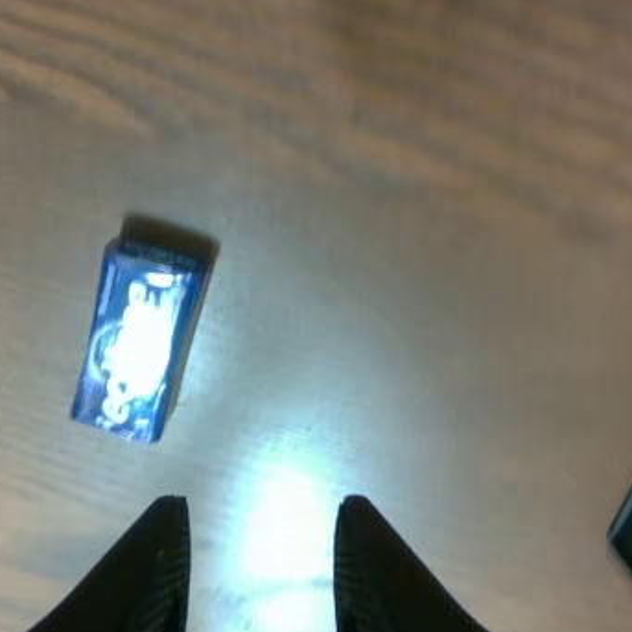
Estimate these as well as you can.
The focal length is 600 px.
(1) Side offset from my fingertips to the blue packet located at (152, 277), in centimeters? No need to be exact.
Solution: 4 cm to the left.
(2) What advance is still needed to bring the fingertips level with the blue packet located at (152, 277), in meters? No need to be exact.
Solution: 0.14 m.
